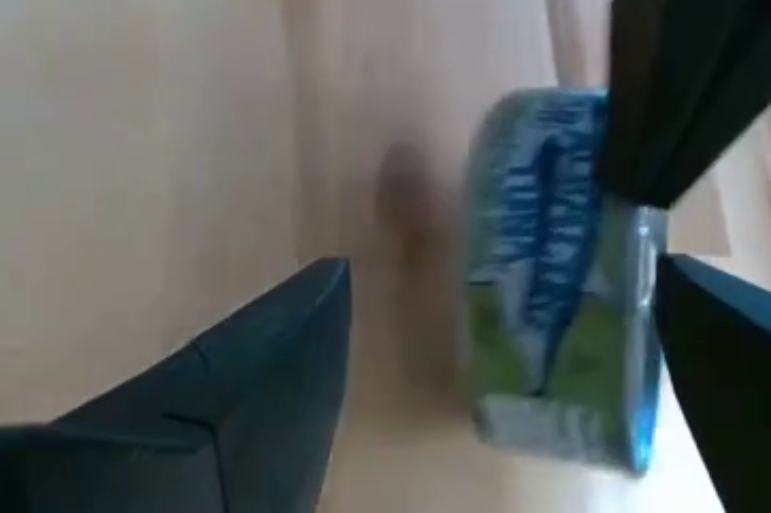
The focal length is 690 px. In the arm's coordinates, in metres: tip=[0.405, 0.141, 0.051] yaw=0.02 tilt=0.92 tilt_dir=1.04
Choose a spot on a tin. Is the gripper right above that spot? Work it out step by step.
Tin: at (563, 282)
Where the gripper would land: (336, 332)
Offset right in the picture ≈ 0.014 m
Offset up in the picture ≈ 0.003 m
Picture right, in the arm's axes = (cos(yaw), sin(yaw)) = (cos(0.02), sin(0.02)) = (1.000, 0.020)
Picture up, in the arm's axes = (-sin(yaw), cos(yaw)) = (-0.020, 1.000)
Move = offset right · picture right + offset up · picture up = 0.014 · (1.000, 0.020) + 0.003 · (-0.020, 1.000) = (0.014, 0.003) m
New position = tip + move = (0.405, 0.141) + (0.014, 0.003) = (0.419, 0.144) m
Length of the move = √(0.014² + 0.003²) = 0.014 m
Lined up (within 0.02 m)? 0.014 < 0.02, so yes
